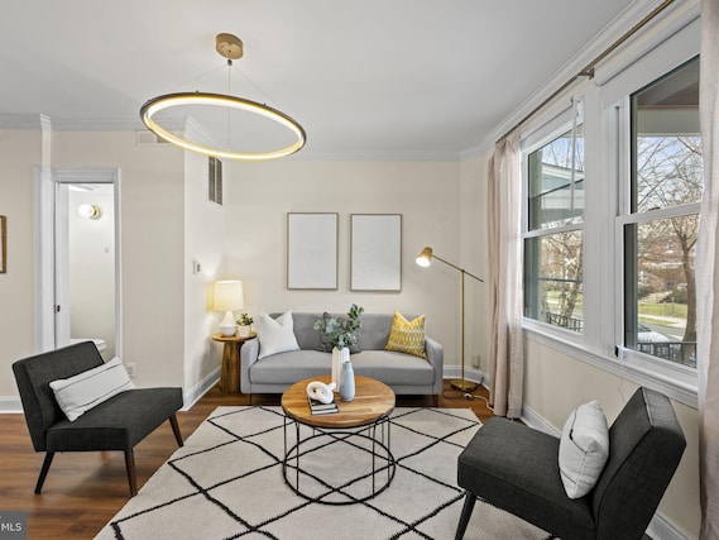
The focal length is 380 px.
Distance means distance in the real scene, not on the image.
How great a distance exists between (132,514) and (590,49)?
3.74 meters

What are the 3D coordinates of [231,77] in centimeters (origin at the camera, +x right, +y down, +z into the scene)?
(-91, -136, 263)

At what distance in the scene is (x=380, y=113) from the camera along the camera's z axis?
10.9ft

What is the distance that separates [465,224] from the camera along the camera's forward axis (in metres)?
4.41

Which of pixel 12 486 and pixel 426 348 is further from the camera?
pixel 426 348

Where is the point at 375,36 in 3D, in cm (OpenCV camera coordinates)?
(9, -136, 220)

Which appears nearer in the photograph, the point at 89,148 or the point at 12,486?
the point at 12,486

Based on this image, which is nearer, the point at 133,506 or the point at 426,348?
the point at 133,506

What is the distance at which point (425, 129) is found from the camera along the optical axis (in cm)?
374

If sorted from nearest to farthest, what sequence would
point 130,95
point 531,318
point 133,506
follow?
point 133,506 < point 130,95 < point 531,318

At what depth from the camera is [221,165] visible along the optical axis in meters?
4.31

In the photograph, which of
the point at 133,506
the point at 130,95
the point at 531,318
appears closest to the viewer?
the point at 133,506

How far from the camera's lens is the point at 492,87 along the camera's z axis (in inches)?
114

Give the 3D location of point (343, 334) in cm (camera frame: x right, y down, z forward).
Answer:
(-12, 46, 270)

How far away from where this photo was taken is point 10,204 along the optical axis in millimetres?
3299

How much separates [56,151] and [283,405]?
127 inches

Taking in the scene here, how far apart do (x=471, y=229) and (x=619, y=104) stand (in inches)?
84.1

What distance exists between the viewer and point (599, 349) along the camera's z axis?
7.92 feet

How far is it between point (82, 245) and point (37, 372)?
332 centimetres

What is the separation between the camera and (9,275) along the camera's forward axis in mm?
3308

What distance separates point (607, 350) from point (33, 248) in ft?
15.2

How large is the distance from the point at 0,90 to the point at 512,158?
4.13 m

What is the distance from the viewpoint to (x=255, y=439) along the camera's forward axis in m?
2.83
